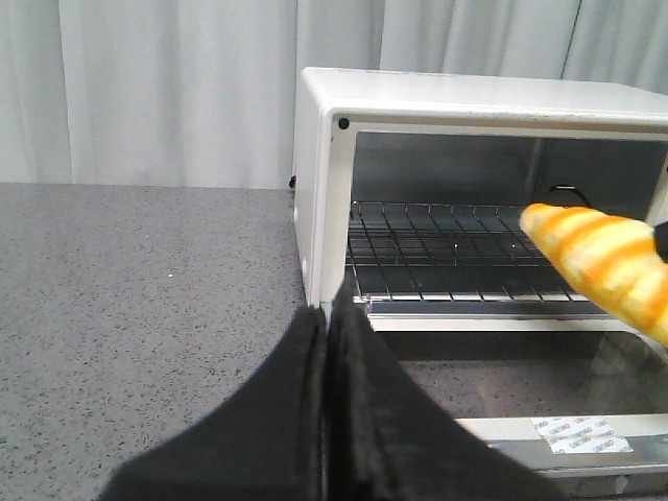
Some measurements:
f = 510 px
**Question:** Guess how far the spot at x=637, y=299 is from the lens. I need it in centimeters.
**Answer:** 32

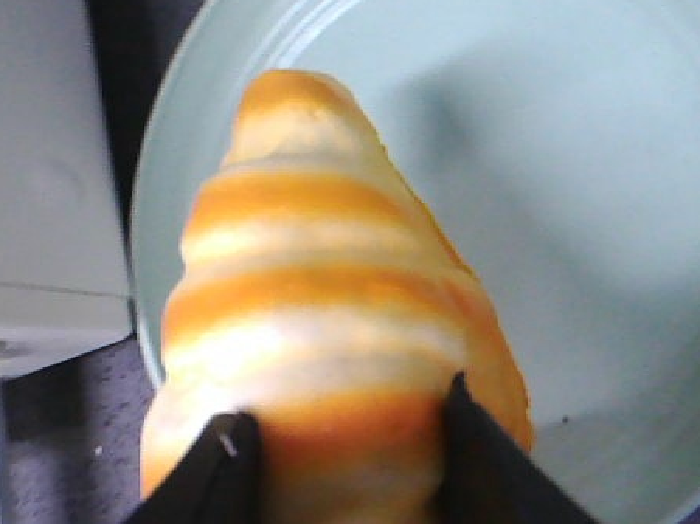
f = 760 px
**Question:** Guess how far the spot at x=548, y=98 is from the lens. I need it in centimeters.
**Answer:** 21

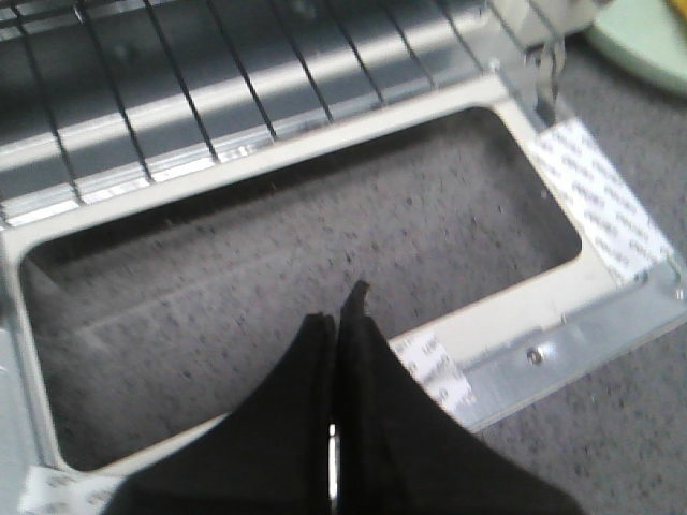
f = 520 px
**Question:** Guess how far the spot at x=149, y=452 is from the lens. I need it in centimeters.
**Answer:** 19

